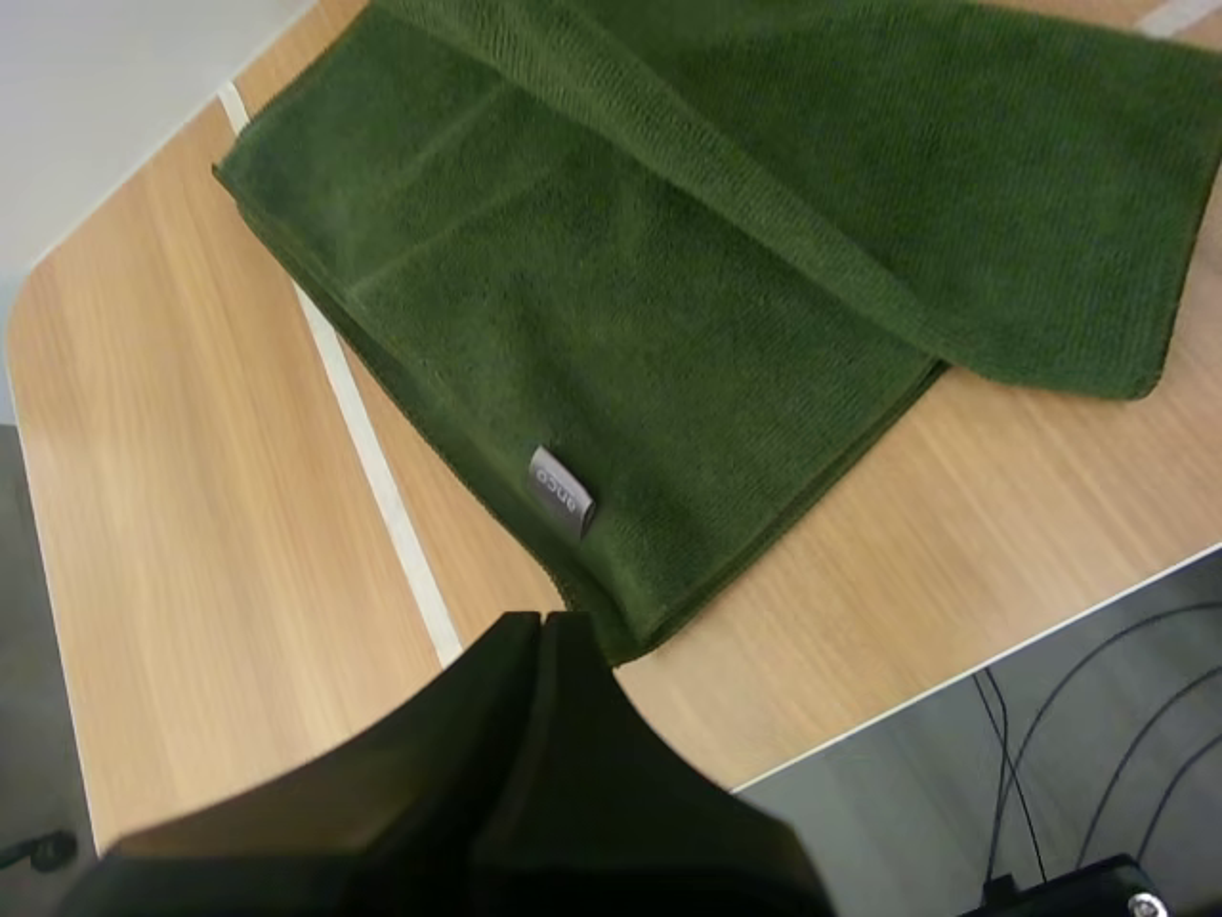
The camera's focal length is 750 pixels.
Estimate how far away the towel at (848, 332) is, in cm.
30.0
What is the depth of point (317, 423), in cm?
36.2
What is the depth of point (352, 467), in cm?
34.7
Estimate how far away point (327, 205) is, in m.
0.378
